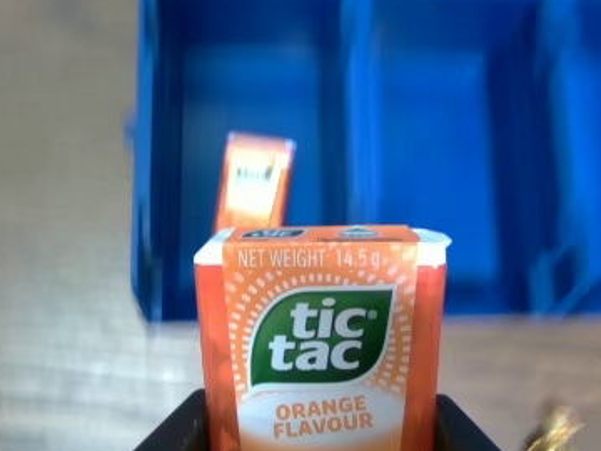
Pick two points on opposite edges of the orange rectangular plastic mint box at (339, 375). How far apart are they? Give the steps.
Actual size ≈ 3.4 cm
Edges: (204, 375), (436, 375)
Size in the image = 436 - 204 = 232 px
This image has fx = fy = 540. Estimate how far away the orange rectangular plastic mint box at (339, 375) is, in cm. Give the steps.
Depth = focal length × actual size / size in the image = 540 × 3.4 / 232 = 7.9 cm
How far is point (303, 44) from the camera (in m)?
0.305
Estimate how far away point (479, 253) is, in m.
0.317
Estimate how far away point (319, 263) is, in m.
0.076
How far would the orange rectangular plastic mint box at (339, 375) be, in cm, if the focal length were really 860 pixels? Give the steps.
Depth = focal length × actual size / size in the image = 860 × 3.4 / 232 = 12.6 cm
